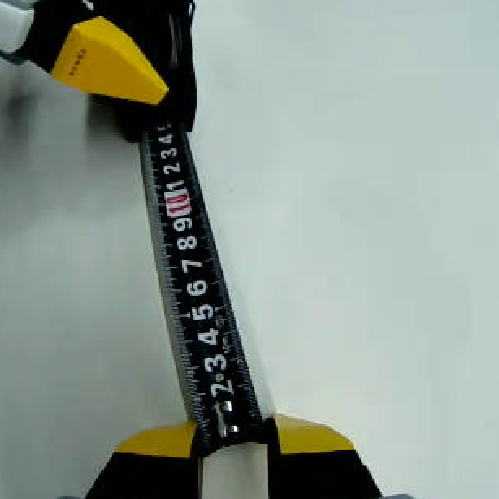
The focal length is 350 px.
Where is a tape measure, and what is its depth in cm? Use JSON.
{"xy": [218, 394], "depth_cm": 11.7}
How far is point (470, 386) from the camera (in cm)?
12.8
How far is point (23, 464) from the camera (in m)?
0.118
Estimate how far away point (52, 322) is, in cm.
14.3
